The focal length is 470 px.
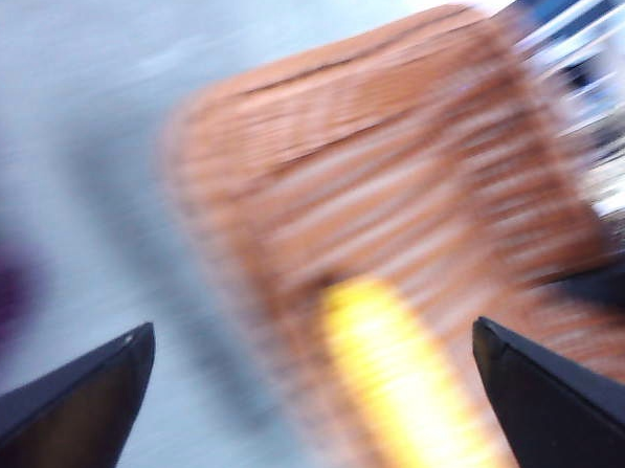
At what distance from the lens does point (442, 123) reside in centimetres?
30.9

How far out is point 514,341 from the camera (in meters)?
0.105

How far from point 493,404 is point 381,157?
22.7 centimetres

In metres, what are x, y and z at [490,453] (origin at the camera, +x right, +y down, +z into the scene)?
(0.031, 0.039, 0.083)

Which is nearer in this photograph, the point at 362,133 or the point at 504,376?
the point at 504,376

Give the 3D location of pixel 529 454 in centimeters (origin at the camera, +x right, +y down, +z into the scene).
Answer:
(3.3, 3.3, 7.1)

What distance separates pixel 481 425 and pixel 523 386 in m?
0.013

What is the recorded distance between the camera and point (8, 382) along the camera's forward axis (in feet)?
0.798

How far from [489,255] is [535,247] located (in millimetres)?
29

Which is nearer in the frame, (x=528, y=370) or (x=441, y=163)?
(x=528, y=370)

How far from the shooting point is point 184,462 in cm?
10.2

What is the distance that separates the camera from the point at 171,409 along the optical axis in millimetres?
93

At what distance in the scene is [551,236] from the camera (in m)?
0.302

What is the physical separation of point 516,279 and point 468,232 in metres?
0.043

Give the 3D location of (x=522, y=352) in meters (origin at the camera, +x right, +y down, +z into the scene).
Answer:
(0.043, 0.024, 0.098)

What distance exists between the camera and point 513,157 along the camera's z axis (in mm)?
308

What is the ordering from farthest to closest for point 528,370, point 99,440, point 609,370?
point 609,370 → point 528,370 → point 99,440

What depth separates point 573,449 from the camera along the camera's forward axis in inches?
2.41

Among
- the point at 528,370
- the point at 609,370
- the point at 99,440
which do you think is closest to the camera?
the point at 99,440

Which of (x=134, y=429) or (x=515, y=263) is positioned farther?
(x=515, y=263)

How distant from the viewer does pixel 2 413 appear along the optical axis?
70mm

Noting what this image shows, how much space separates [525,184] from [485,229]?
0.037m

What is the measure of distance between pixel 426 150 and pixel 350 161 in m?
0.056
